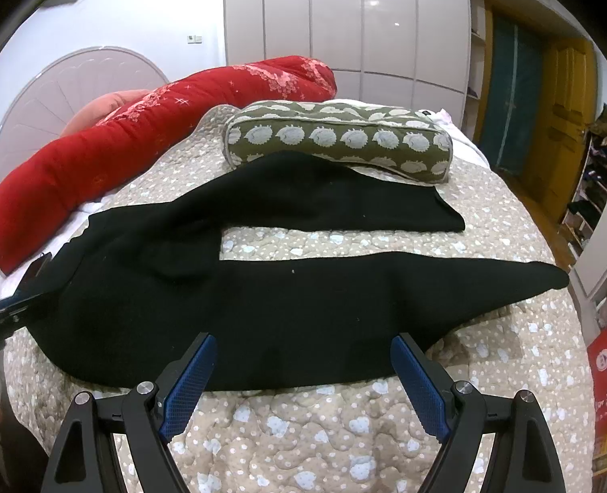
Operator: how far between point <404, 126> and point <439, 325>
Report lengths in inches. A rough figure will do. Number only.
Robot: 13
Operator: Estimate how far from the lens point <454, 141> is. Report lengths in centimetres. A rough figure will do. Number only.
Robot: 72
